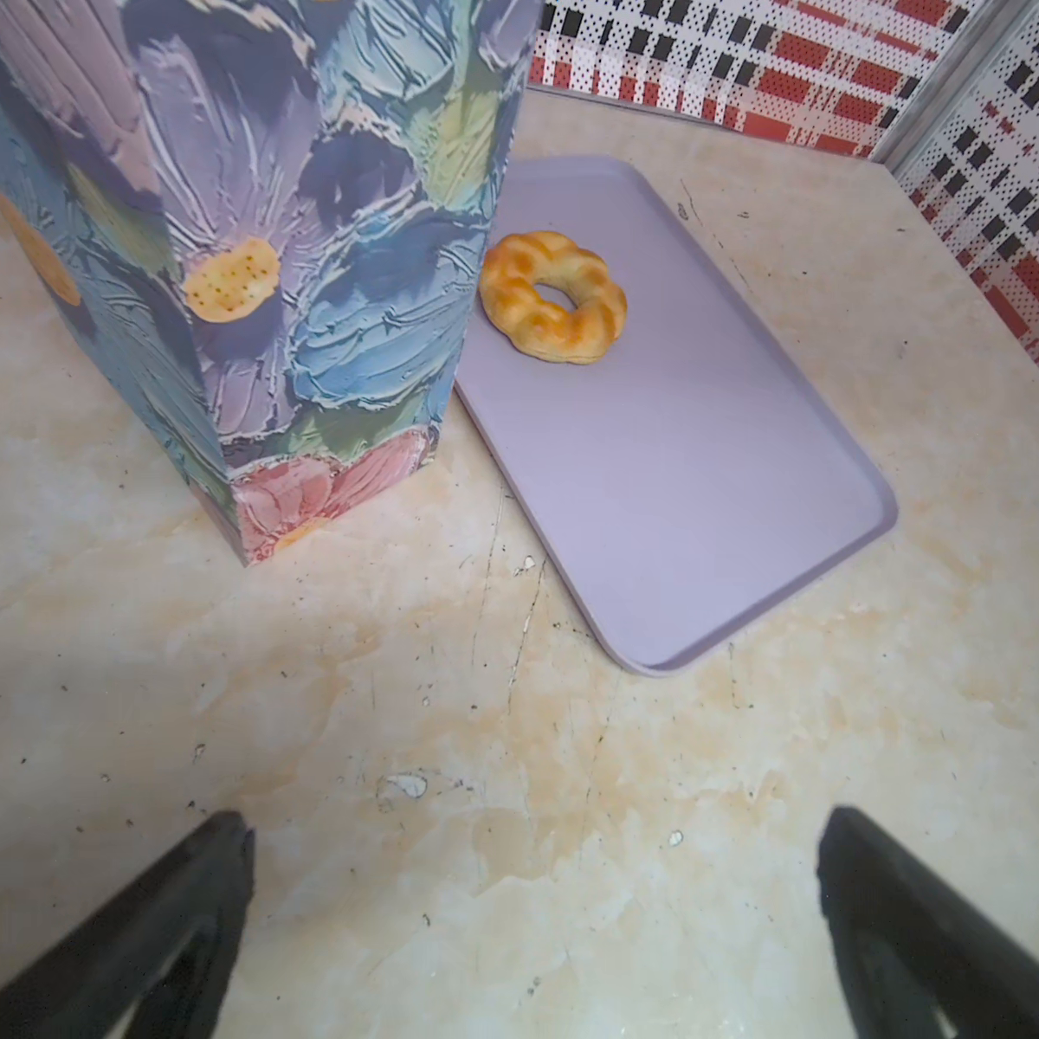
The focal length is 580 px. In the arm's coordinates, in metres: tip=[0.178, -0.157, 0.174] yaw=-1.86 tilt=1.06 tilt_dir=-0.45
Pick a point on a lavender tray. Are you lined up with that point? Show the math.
Lavender tray: at (687, 470)
Where the gripper would land if it went straight down: (410, 890)
Offset right in the image ≈ 0.152 m
Offset up in the image ≈ 0.218 m
Image right, in the arm's axes = (cos(yaw), sin(yaw)) = (cos(-1.86), sin(-1.86)) = (-0.285, -0.958)
Image up, in the arm's axes = (-sin(yaw), cos(yaw)) = (0.958, -0.285)
Move = offset right * image right + offset up * image up = 0.152 * (-0.285, -0.958) + 0.218 * (0.958, -0.285) = (0.166, -0.208) m
Goal = tip + move = (0.178, -0.157) + (0.166, -0.208) = (0.344, -0.365) m
Distance to move = sqrt(0.166^2 + (-0.208)^2) = 0.266 m
Lined up (within 0.02 m)? 0.266 >= 0.02, so no
